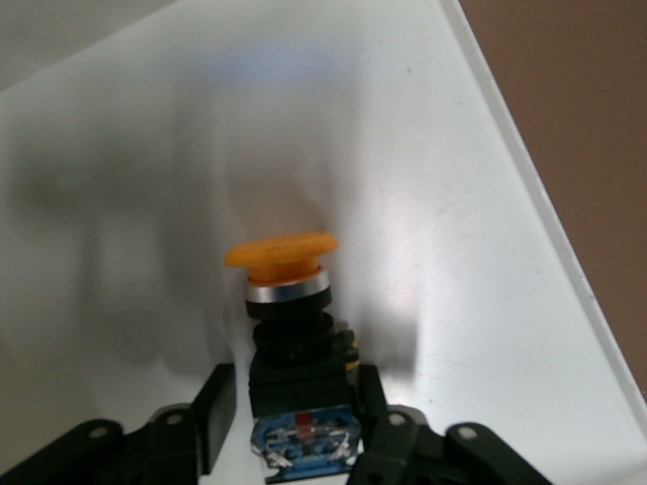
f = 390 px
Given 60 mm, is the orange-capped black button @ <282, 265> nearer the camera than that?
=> no
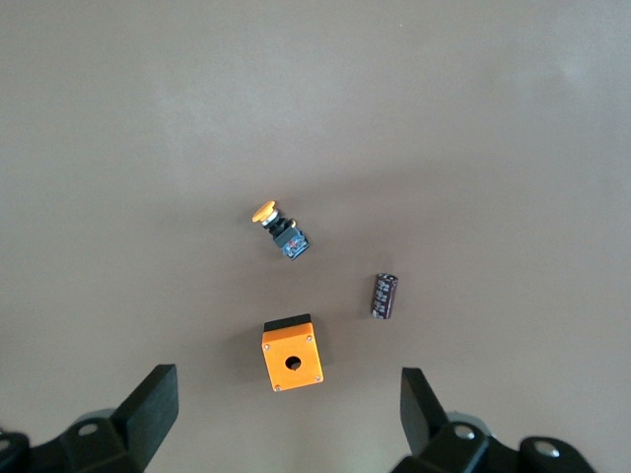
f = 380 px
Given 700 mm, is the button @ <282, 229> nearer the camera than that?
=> yes
